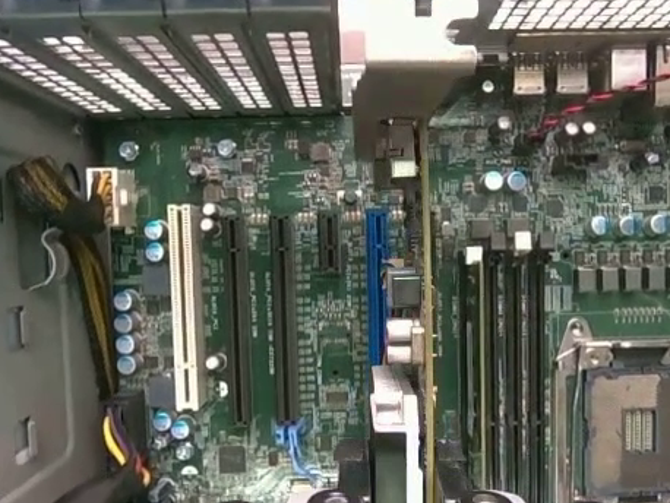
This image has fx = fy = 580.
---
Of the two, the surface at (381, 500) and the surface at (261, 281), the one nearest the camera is the surface at (381, 500).
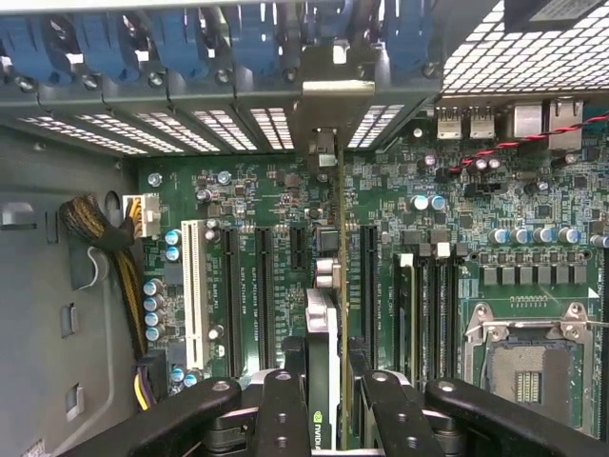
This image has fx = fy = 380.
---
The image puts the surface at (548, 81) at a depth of 6.5 in.
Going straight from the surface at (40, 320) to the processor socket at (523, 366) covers 10.0 in.
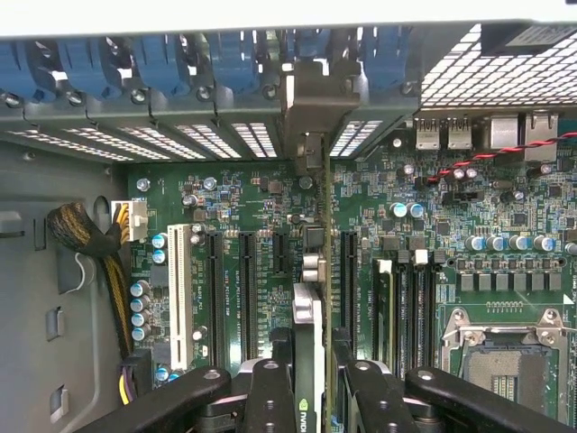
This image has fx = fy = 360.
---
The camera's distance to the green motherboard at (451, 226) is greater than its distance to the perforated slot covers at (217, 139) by 2.6 in.
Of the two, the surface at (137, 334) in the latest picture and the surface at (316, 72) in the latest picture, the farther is the surface at (137, 334) in the latest picture.
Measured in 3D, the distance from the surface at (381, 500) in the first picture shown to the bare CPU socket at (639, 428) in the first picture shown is 6.9 in.
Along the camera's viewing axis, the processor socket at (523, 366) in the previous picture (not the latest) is 8.7 in out.
